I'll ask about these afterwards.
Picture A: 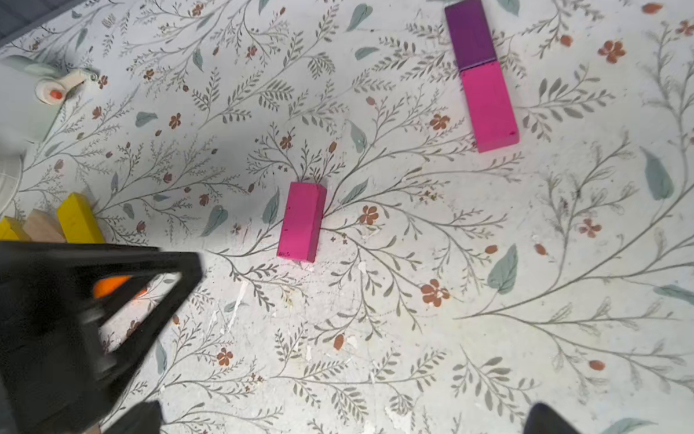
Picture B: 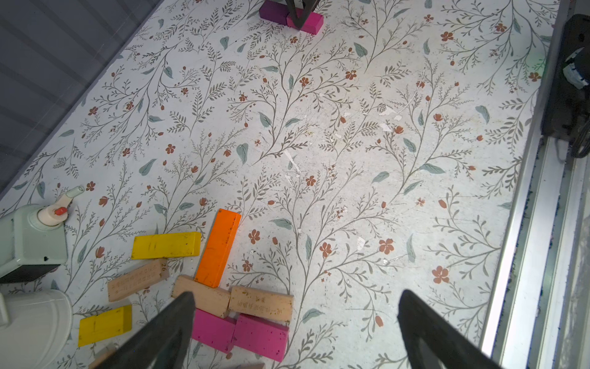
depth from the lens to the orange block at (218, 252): 26.3 centimeters.
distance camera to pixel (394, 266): 24.5 centimeters.
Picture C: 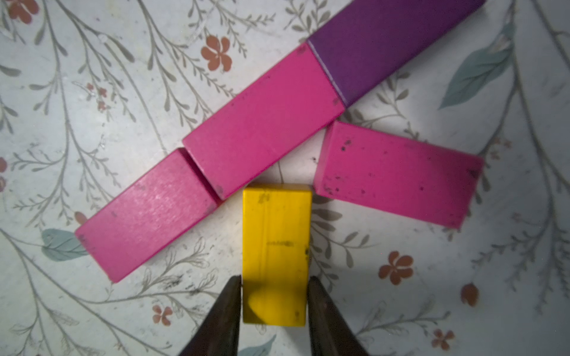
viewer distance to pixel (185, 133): 9.5 centimeters.
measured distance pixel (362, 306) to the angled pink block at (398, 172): 6.9 centimeters.
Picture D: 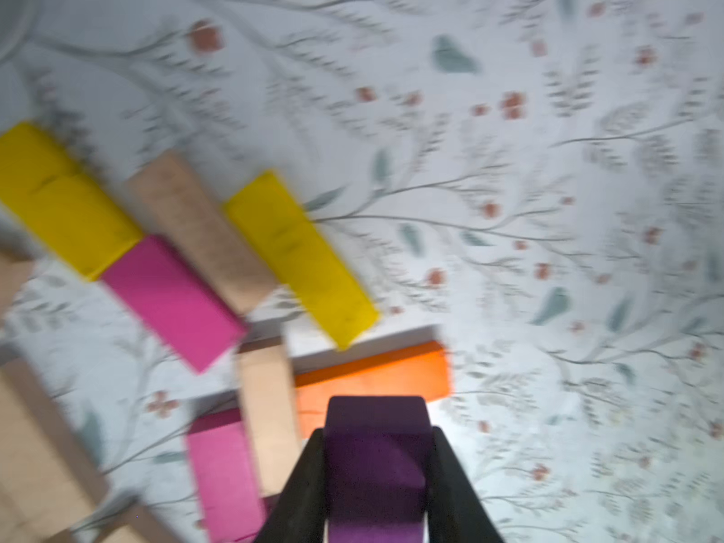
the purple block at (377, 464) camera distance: 7.4 centimeters.
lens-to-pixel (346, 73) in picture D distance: 16.0 centimeters.
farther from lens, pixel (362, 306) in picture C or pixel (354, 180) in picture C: Pixel (362, 306) in picture C.
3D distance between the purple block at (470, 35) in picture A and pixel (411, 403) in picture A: 26.4 centimeters.
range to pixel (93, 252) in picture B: 30.1 centimeters.
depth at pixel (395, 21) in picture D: 16.2 centimeters.
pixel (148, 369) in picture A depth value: 35.4 centimeters.
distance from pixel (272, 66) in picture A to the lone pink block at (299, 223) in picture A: 16.6 centimeters.
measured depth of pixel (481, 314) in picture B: 22.1 centimeters.
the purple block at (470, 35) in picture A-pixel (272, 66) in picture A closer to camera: The purple block at (470, 35) in picture A.
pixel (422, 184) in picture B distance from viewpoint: 26.8 centimeters.
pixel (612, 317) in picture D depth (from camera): 21.3 centimeters.
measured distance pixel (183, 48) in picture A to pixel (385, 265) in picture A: 33.7 centimeters.
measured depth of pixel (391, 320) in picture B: 22.9 centimeters.
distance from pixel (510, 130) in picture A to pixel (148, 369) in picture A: 35.7 centimeters.
